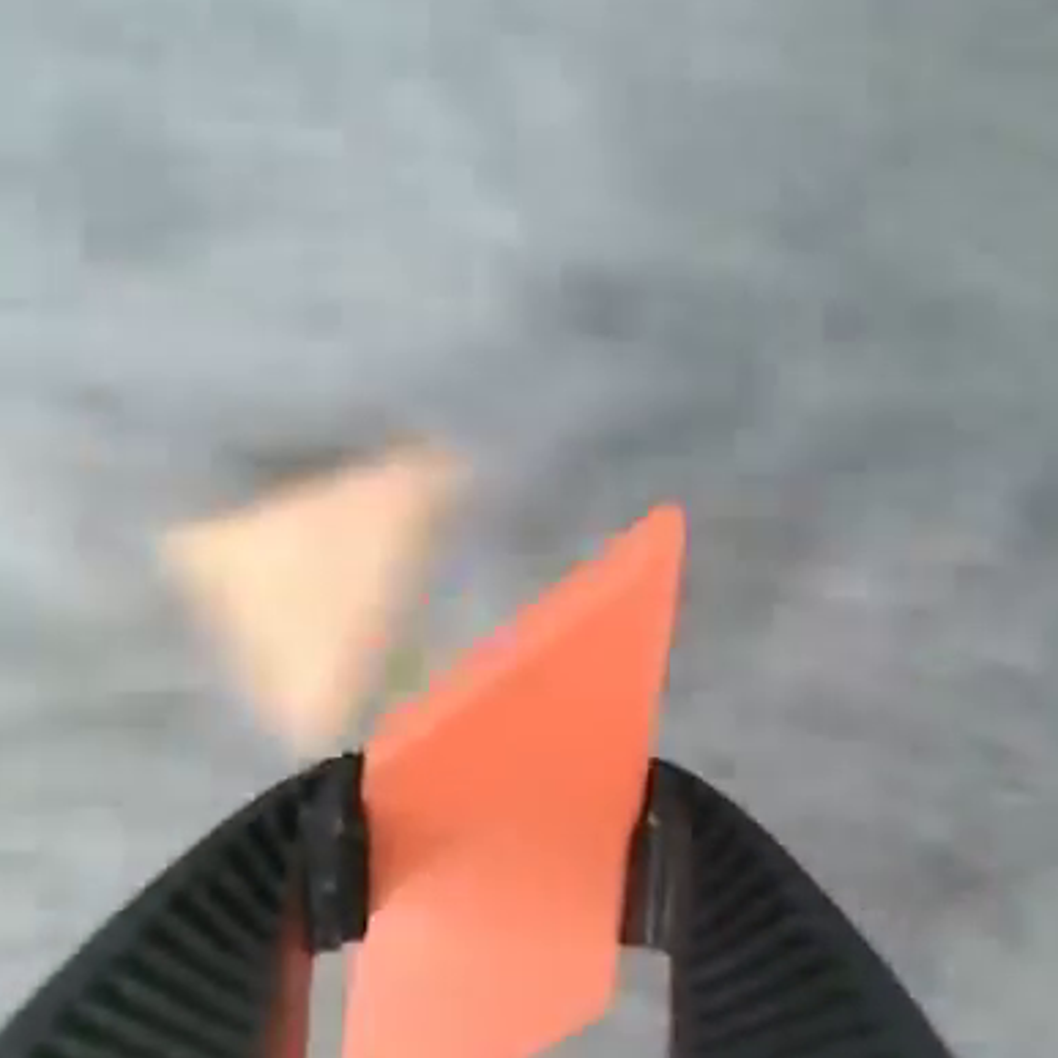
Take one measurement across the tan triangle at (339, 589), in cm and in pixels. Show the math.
Actual size ≈ 2.9 cm
Edge pixels: (298, 480), (379, 692)
Size in the image = √((379 - 298)² + (692 - 480)²) = 227 px
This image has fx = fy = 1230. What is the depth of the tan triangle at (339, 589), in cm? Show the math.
Depth = focal length × actual size / size in the image = 1230 × 2.9 / 227 = 15.7 cm
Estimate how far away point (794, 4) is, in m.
0.129
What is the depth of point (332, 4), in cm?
13.0
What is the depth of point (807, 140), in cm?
13.4
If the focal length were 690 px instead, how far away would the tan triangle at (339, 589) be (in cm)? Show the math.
Depth = focal length × actual size / size in the image = 690 × 2.9 / 227 = 8.8 cm
